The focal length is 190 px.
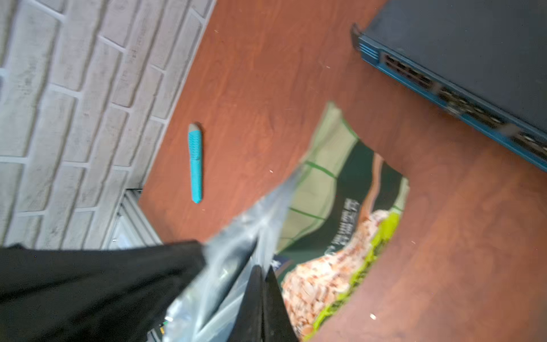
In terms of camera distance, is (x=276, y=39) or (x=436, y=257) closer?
(x=436, y=257)

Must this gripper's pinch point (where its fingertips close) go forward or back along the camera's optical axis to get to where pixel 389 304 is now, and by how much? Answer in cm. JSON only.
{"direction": "forward", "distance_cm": 12.4}

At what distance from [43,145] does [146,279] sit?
48.7cm

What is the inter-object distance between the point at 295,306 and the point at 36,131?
524mm

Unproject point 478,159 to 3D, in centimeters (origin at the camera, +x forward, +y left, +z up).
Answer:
(19.4, -21.8, 0.8)

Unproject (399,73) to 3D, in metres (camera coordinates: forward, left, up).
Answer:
(0.216, -0.154, 0.099)

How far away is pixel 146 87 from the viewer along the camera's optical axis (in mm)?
460

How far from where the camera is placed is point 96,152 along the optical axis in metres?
0.446

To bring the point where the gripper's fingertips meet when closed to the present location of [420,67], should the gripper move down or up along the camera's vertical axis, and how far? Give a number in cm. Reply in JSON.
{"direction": "up", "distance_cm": 14.5}

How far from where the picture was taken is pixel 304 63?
0.305 metres

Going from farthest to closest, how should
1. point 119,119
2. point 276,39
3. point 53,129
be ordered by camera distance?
1. point 119,119
2. point 53,129
3. point 276,39

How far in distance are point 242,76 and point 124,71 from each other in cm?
26.8

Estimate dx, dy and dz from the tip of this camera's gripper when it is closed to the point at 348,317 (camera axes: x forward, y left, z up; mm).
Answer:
(143, -105, -122)

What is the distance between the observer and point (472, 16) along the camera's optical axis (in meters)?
0.177

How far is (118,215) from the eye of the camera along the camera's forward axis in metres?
0.553

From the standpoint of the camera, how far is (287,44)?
0.325 metres

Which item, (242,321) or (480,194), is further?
(480,194)

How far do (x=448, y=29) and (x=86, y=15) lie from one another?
533 millimetres

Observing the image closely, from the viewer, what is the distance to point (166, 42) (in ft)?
1.470

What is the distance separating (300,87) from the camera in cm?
30.3

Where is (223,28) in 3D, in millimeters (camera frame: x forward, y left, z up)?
(412, 86, 278)

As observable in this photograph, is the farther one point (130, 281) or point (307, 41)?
point (307, 41)

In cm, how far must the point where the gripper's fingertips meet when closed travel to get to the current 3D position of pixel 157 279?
5.0

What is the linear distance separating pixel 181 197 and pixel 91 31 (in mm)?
333

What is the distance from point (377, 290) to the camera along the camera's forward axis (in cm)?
22.6

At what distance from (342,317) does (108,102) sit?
0.565 metres

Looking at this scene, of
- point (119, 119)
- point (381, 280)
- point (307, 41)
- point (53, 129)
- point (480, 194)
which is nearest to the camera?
point (480, 194)
